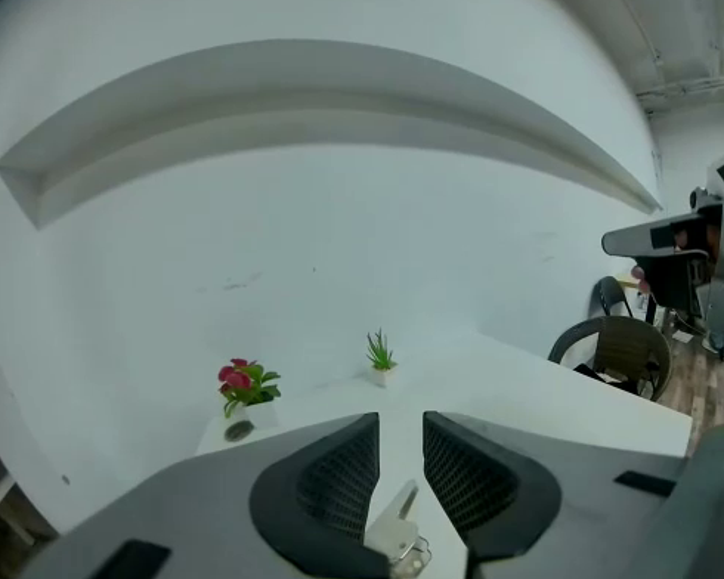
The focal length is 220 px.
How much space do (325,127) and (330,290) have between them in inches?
16.00

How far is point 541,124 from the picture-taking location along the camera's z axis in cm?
60.0

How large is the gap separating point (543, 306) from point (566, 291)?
246mm

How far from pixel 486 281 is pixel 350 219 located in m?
0.488

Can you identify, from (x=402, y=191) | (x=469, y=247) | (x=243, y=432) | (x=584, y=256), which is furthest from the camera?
(x=584, y=256)

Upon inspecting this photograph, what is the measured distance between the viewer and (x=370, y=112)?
0.526 m

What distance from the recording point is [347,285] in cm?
55.4

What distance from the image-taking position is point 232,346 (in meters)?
0.491

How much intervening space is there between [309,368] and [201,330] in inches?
10.71

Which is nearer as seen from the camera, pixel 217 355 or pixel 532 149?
pixel 217 355

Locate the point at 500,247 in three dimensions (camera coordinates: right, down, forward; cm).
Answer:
(47.6, -15.6, 68.3)

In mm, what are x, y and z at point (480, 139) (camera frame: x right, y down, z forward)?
(386, -529, 627)

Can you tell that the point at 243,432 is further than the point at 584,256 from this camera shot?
No

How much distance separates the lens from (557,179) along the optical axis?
76.5 centimetres

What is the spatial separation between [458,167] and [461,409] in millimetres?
676

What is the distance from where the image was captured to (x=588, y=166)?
0.867 meters

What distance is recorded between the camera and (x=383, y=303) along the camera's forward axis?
0.584m

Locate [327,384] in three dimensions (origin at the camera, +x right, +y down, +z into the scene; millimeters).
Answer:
(-95, 247, 555)

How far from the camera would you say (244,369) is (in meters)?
0.408

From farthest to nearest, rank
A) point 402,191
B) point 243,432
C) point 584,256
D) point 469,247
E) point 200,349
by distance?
point 584,256, point 469,247, point 402,191, point 200,349, point 243,432

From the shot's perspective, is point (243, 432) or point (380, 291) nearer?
point (243, 432)

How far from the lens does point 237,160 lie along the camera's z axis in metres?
0.459

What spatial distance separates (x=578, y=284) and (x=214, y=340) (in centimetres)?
157.8
